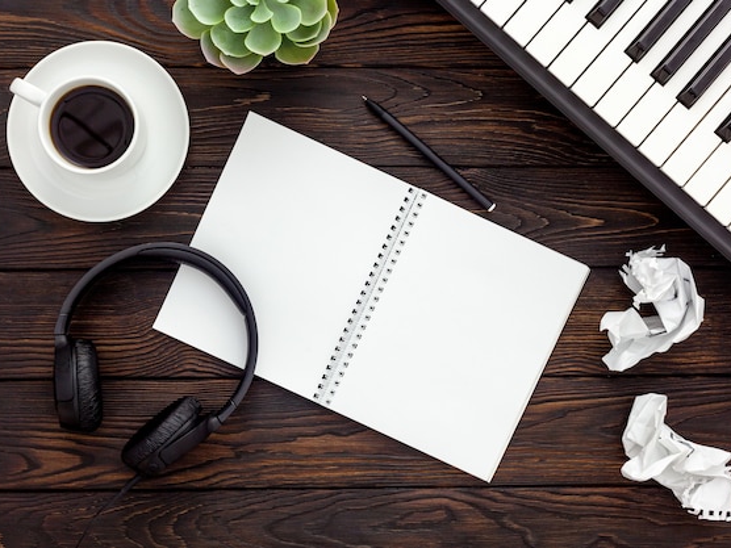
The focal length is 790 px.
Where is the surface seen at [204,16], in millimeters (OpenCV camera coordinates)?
(-152, -243, 745)

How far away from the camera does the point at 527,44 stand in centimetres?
74

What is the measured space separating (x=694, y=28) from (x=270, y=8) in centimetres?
39

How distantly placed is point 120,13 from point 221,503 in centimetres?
55

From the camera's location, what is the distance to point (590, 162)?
89 cm

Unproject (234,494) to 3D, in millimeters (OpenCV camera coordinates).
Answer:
(-145, 245, 878)

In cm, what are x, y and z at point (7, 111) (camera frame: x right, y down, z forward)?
(-39, -18, 86)

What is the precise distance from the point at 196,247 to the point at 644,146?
0.47 meters

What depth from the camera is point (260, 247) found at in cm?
87

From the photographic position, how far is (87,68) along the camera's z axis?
0.81 m

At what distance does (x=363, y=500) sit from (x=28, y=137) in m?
0.53

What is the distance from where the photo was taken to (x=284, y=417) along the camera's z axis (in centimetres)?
88

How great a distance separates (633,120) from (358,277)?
326 millimetres

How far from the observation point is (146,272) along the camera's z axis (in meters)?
0.87

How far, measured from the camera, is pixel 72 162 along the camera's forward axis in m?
0.77

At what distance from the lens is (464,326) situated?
88cm

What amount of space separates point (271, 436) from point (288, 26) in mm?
435

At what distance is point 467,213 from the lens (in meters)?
0.88
